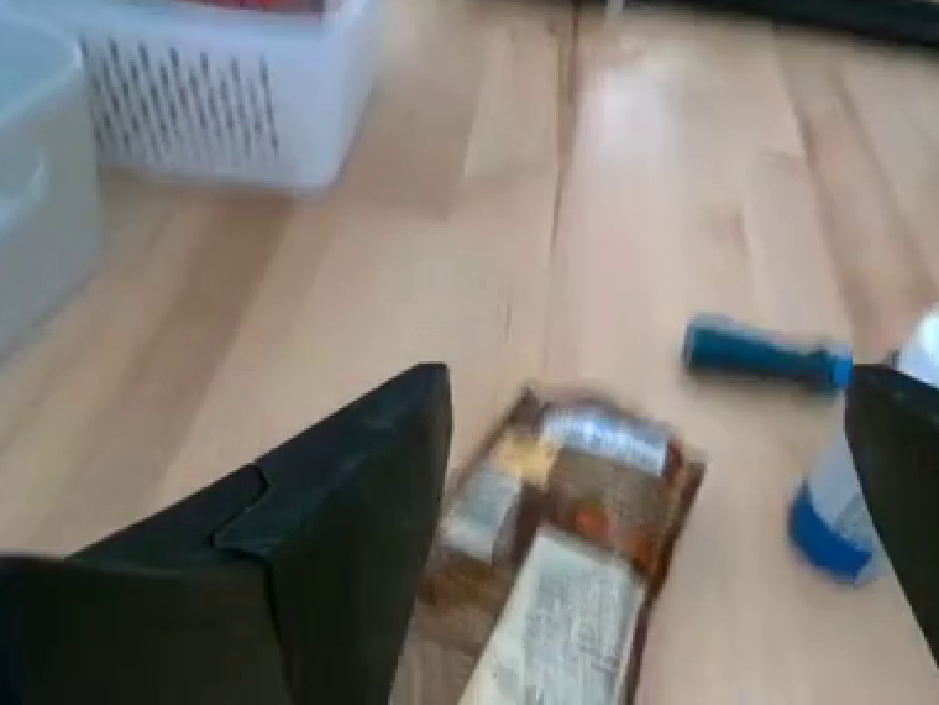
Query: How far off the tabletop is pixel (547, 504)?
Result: 18 mm.
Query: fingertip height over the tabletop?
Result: 147 mm.
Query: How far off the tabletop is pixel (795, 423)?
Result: 0 mm.
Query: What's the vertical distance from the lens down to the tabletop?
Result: 231 mm.
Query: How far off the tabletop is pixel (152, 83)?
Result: 55 mm.
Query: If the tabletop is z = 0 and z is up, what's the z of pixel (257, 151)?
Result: 27 mm.
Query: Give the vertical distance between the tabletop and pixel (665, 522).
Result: 17 mm.
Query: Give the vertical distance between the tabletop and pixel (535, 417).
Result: 20 mm.
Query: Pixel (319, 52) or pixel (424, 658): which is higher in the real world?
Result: Pixel (319, 52).
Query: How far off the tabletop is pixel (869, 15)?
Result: 15 mm.
